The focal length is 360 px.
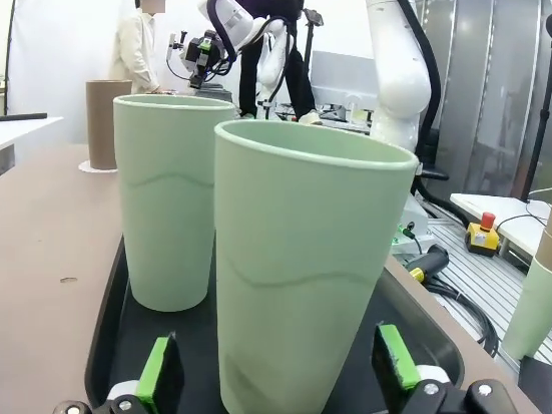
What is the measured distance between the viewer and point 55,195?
0.476 meters

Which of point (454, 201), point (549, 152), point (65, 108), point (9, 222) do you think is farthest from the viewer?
point (65, 108)

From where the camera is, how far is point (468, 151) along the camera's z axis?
2.774 m

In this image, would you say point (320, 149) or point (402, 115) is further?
point (402, 115)

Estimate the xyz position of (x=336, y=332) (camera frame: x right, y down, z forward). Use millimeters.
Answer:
(24, 50, 139)

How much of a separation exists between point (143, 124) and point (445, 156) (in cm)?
330.1

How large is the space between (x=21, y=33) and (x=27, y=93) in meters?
0.514

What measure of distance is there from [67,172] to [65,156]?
13.8 cm

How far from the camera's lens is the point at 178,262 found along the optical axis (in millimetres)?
229

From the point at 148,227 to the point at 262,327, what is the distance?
0.363 feet

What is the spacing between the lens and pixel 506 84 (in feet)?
7.627

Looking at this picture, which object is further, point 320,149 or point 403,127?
point 403,127

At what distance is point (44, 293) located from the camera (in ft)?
0.848

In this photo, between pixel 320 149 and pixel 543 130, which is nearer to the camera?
pixel 320 149

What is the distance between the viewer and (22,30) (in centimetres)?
215.9

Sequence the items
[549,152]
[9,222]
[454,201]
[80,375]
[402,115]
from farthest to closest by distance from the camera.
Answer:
[549,152], [454,201], [402,115], [9,222], [80,375]

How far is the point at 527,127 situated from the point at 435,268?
228.8 cm

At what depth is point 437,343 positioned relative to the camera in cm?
25.0

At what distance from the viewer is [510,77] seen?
2.283 metres

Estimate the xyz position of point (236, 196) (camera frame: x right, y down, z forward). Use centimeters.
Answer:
(-1.3, -0.3, 12.3)

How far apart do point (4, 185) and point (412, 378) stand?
2.108 feet

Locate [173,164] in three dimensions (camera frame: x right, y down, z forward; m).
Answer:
(-0.058, -0.024, 0.200)

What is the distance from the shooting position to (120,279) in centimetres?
26.4
